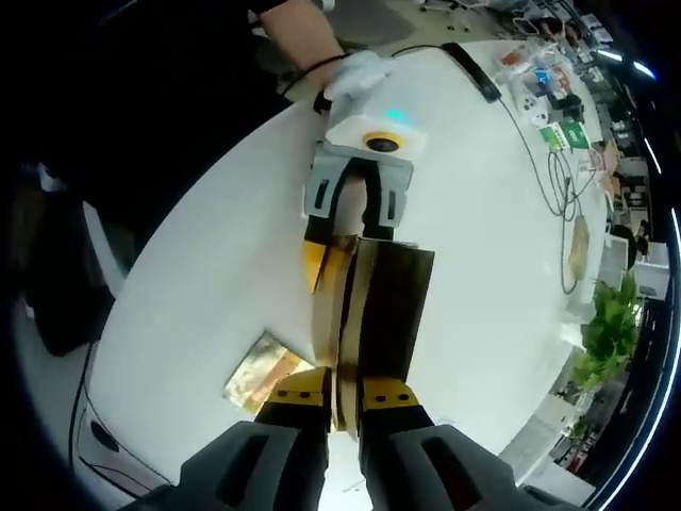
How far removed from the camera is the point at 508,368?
39.1 centimetres

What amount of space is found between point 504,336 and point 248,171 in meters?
0.521

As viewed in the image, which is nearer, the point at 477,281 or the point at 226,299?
the point at 226,299

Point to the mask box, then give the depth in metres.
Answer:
(372, 319), 0.100 metres

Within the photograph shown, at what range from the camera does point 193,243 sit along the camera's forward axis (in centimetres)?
21.0

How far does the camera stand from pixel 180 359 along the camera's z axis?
0.211 meters

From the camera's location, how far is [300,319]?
25.4 cm

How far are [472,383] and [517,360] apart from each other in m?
0.167

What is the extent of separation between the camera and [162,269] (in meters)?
0.200

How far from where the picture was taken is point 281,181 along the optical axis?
0.233 meters

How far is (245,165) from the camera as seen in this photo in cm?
21.9

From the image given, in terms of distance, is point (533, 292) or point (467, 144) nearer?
point (467, 144)

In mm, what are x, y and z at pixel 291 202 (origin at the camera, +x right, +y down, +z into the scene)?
(-67, -67, 239)

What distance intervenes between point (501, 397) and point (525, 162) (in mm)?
570

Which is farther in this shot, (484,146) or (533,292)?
(533,292)

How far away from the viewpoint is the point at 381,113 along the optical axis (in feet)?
0.388

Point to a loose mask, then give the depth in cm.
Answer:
(261, 373), 23.8 cm

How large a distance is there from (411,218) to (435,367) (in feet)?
0.782

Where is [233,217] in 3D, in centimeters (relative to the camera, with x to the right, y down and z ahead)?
(-13.0, -5.0, 22.2)

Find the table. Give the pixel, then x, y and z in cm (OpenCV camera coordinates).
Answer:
(213, 266), at (-15.5, 0.4, 22.0)
